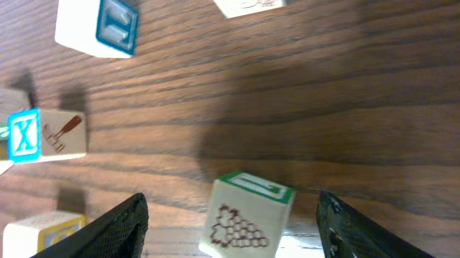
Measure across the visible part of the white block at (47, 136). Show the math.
True size: about 3.1 cm
Endpoints: (47, 110), (47, 160)
Apparent size = 160 - 110 = 50 px
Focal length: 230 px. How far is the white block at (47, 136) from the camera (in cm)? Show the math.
Distance from the camera = focal length * true size / apparent size = 230 * 3.1 / 50 = 14.3 cm
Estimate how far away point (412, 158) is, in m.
0.10
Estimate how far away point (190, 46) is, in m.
0.14
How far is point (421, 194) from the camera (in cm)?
9.4
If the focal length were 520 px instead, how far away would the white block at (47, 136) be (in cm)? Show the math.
Distance from the camera = focal length * true size / apparent size = 520 * 3.1 / 50 = 32.2 cm
